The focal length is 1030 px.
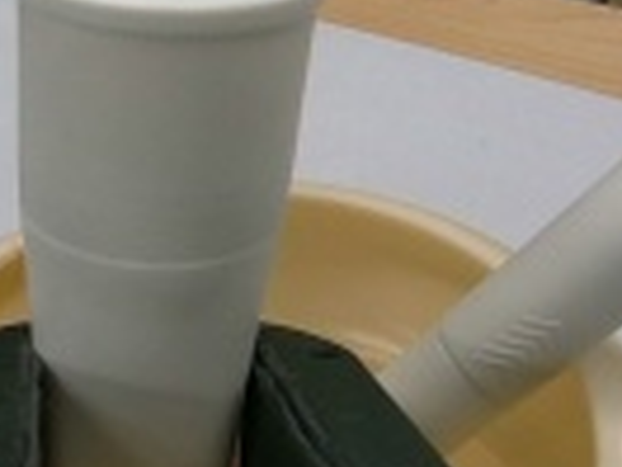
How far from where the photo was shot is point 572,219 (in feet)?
0.36

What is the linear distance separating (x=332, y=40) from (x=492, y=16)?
0.08m

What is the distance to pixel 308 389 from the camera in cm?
9.2

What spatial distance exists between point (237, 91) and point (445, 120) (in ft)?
0.89

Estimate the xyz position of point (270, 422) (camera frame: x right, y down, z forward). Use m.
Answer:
(-0.004, 0.017, 0.092)

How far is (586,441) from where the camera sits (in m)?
0.12

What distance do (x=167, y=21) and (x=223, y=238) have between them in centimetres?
1.9

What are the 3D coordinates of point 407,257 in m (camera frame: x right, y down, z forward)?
(0.012, 0.003, 0.141)

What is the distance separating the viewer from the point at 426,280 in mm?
140

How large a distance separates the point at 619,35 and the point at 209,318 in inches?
14.38

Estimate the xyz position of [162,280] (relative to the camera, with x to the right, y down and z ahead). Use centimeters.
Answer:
(-1.2, 0.4, 8.4)

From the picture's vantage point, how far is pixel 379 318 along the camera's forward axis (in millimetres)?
146

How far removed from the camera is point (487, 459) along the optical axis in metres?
0.13

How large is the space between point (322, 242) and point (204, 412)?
2.14 inches

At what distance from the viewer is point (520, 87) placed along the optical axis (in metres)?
0.36

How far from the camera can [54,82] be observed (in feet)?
0.26

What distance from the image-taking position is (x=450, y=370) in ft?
0.34
